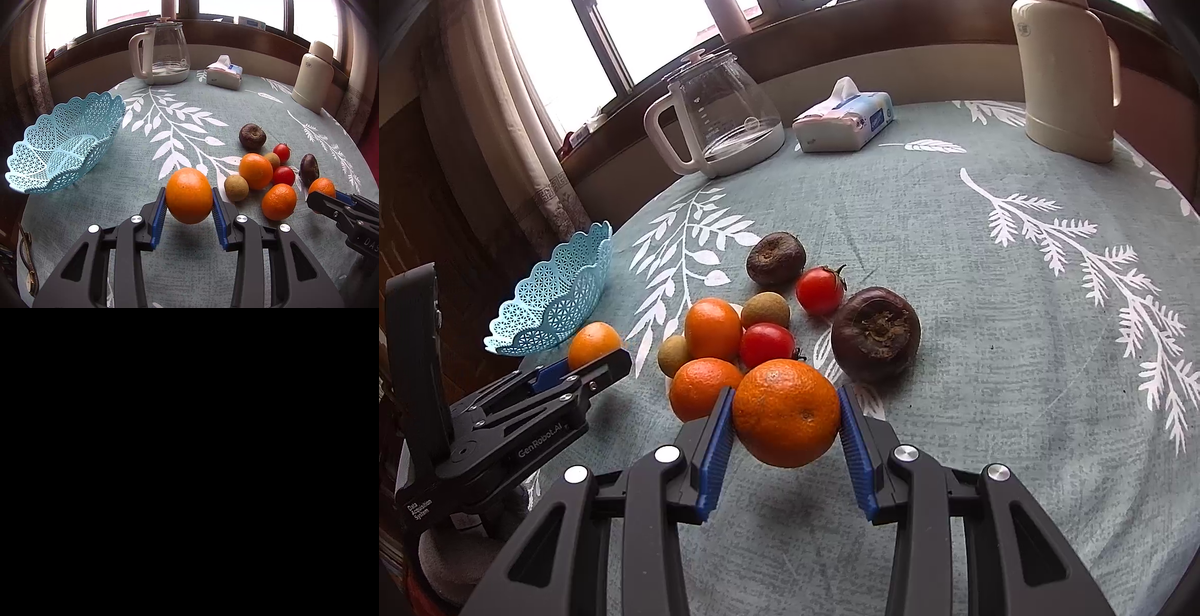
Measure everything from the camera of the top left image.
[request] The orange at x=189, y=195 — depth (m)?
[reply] 0.095 metres from the camera.
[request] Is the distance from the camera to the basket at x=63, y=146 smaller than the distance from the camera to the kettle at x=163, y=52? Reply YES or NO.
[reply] YES
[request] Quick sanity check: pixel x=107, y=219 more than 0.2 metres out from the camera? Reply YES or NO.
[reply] NO
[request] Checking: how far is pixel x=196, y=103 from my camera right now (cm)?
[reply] It's 28.3 centimetres away.
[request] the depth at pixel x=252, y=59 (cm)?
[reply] The camera is 49.3 centimetres from pixel x=252, y=59.
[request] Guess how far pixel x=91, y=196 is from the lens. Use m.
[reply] About 0.137 metres.
